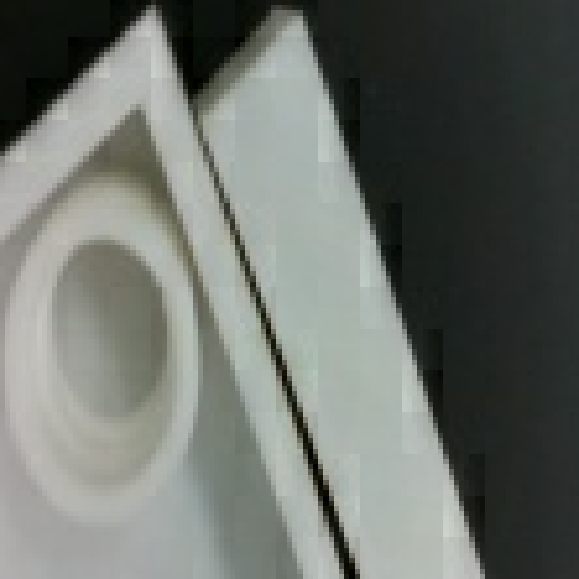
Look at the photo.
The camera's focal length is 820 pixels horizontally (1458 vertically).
sensor-to-plain white bar near (346, 425) distance (centimeters): 15.1
camera-to-pixel (383, 117) distance (centimeters): 17.4
depth to pixel (310, 18) (centimeters): 17.0
depth of pixel (576, 148) (centimeters): 18.2
deeper object, pixel (127, 472) vs pixel (513, 560): pixel (513, 560)
